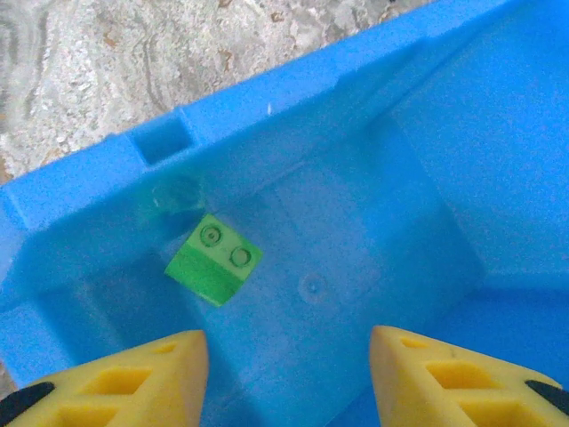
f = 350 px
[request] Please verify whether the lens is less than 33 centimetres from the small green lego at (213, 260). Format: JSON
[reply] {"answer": true}
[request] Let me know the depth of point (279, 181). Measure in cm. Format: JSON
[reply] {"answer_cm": 19.7}
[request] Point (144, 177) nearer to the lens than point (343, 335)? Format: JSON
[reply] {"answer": true}
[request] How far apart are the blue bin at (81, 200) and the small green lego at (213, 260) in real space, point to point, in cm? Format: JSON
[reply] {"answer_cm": 8.8}
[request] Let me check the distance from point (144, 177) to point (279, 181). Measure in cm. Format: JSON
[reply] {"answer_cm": 12.7}
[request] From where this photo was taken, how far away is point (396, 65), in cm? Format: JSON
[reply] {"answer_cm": 11.4}
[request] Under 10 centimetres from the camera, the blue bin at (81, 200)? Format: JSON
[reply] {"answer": true}
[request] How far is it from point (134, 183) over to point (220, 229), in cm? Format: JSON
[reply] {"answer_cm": 8.1}
